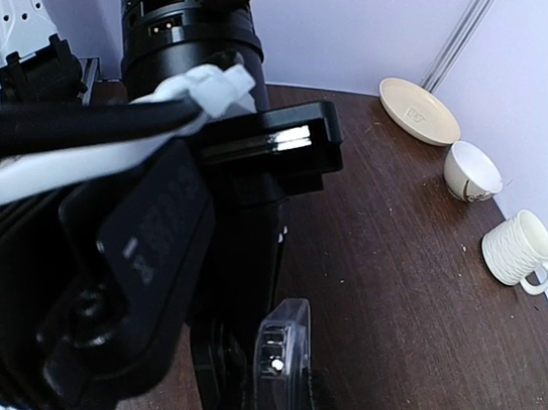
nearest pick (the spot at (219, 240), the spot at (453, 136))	the spot at (219, 240)
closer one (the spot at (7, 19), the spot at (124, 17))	the spot at (124, 17)
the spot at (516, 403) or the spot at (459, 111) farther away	the spot at (459, 111)
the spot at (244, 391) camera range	0.079 meters
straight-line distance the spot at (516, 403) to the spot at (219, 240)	0.496 meters
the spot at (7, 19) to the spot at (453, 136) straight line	0.734 meters
